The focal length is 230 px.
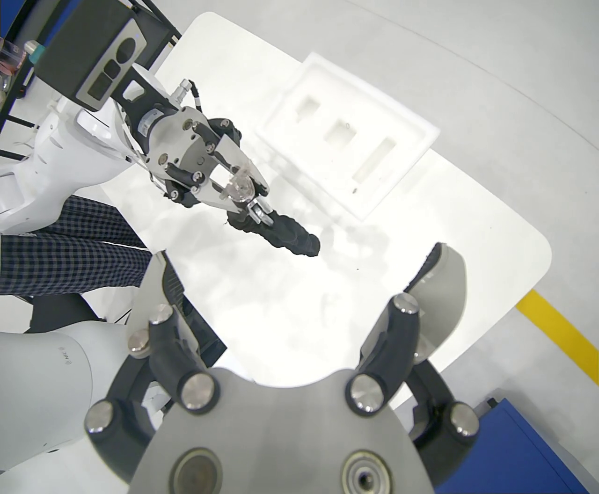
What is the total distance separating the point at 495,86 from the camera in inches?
34.86

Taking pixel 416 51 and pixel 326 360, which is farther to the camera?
pixel 416 51

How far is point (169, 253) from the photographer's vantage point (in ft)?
1.890

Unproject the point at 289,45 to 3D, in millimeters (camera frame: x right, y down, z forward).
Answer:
(2, -1055, 1177)

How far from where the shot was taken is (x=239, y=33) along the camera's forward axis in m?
0.534

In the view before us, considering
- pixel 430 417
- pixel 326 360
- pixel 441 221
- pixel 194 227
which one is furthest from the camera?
pixel 194 227

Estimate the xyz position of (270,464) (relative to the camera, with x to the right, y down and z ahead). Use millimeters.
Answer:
(-4, 50, 46)

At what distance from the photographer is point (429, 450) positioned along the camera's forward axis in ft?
0.186

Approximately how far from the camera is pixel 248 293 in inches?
20.04

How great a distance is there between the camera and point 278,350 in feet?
1.585

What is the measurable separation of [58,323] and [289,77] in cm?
118.4

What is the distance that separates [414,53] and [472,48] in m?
0.262

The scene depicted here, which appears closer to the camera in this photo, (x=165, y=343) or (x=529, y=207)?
(x=165, y=343)

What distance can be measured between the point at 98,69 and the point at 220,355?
2.908 feet

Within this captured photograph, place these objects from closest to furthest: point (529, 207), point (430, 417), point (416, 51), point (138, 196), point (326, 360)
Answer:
1. point (430, 417)
2. point (326, 360)
3. point (138, 196)
4. point (529, 207)
5. point (416, 51)

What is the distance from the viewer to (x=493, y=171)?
883 mm

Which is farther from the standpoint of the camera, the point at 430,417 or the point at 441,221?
the point at 441,221

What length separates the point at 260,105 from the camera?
1.682ft

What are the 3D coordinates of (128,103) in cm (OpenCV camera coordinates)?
(-15.3, -12.8, 20.6)

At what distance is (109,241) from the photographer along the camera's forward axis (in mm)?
834

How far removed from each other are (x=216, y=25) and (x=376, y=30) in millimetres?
928

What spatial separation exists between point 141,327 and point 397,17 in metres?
1.580

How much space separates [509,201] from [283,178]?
1004 millimetres
